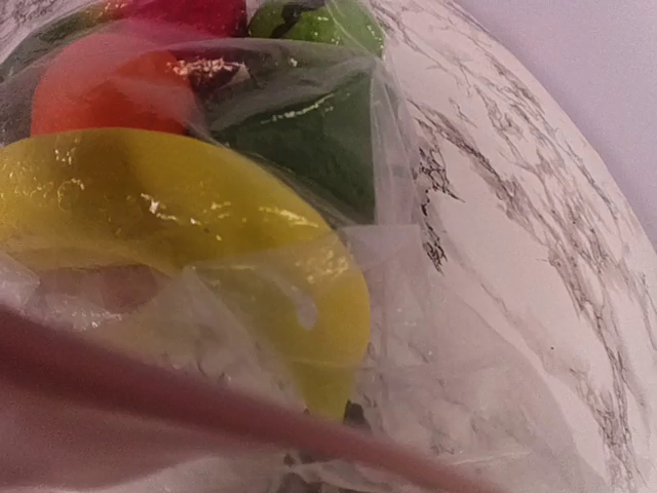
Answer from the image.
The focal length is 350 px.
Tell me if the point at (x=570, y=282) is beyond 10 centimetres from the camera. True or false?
True
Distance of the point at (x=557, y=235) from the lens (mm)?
About 228 millimetres
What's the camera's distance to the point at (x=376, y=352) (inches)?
About 6.0 inches
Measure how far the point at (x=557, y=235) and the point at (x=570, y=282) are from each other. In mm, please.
About 39 millimetres
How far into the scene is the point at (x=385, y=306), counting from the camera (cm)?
About 16.5 centimetres
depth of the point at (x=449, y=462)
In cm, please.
About 13.6 centimetres
